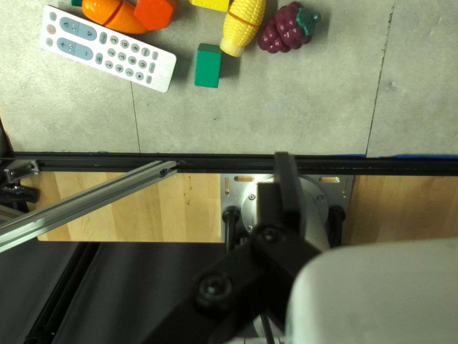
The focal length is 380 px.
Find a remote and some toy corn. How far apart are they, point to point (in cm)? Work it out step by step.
Remote: at (74, 38), depth: about 41.7 cm
Toy corn: at (243, 21), depth: about 39.2 cm
Offset across the image: about 18.8 cm
Depth offset = 41.7 - 39.2 = 2.5 cm
Distance = sqrt(offset across the image^2 + depth offset^2) = sqrt(18.8^2 + 2.5^2) = 19.0 cm
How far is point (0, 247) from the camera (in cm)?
35.1
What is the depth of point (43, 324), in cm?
91.1
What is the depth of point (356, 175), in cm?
52.7
